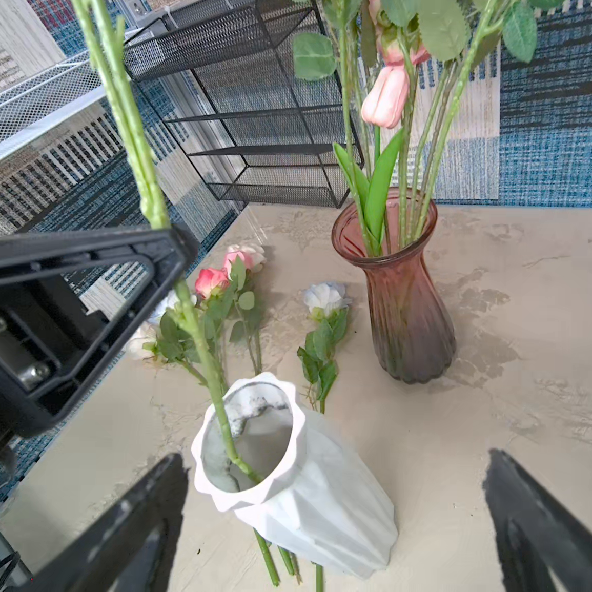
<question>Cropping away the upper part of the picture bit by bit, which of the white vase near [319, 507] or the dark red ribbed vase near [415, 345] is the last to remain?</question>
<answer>the white vase</answer>
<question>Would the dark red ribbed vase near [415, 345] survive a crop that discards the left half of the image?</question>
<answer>yes</answer>
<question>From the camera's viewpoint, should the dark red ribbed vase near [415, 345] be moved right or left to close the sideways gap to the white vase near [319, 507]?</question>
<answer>left</answer>
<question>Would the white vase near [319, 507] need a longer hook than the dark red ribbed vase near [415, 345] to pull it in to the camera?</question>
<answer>no</answer>
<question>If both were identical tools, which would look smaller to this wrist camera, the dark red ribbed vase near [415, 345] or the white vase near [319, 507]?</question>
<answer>the dark red ribbed vase</answer>
